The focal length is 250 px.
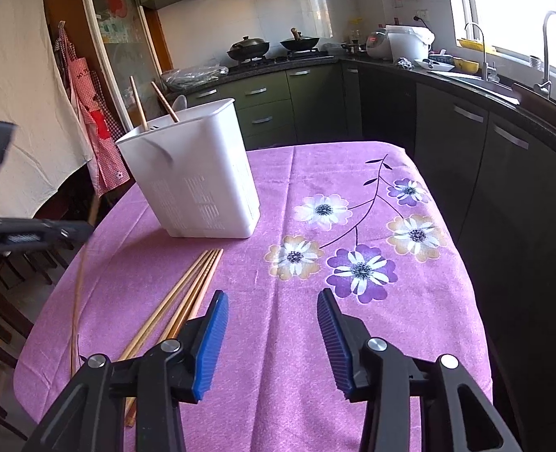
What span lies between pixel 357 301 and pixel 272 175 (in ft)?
0.882

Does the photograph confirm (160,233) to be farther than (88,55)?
No

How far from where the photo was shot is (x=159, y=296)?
26.4 cm

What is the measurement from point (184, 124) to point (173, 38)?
2.227 meters

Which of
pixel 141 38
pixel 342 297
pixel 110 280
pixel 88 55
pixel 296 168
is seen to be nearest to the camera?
pixel 342 297

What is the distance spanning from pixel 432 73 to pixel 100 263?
3.965ft

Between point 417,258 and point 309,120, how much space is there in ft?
5.698

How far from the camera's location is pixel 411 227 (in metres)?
0.273

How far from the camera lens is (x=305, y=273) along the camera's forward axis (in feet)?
0.837

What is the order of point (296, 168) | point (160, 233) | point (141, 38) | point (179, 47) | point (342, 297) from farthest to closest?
point (179, 47)
point (141, 38)
point (296, 168)
point (160, 233)
point (342, 297)

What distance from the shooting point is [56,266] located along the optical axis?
1.577m

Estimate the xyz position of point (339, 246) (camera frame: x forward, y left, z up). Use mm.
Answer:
(273, -68, -23)

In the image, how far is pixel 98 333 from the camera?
0.231m

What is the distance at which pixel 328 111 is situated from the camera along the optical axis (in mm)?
1730

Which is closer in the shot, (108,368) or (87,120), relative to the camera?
(108,368)

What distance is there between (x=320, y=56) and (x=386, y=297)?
1917mm

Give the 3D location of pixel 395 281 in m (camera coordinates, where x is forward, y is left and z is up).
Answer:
(0.224, -0.115, -0.053)

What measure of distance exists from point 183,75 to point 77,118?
871 millimetres

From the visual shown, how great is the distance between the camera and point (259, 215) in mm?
336

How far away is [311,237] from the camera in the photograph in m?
0.292

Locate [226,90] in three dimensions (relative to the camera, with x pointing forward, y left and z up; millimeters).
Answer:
(1549, 347, 942)

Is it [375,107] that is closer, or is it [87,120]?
[87,120]

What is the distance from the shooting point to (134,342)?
217 millimetres
